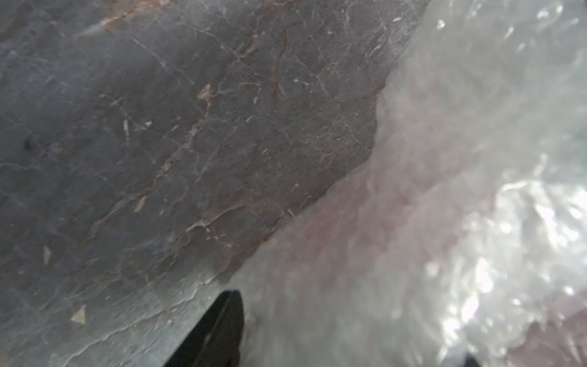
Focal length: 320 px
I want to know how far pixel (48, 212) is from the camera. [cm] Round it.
12cm
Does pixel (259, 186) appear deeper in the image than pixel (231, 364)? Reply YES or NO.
YES
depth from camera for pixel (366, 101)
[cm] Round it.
15cm
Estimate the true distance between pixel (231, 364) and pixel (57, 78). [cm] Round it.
11cm
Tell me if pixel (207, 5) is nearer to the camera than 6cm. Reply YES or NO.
NO
